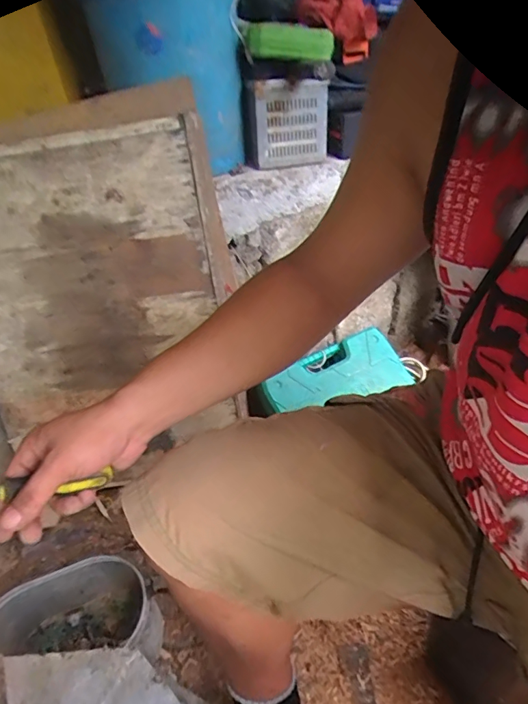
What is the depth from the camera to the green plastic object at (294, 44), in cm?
82.4
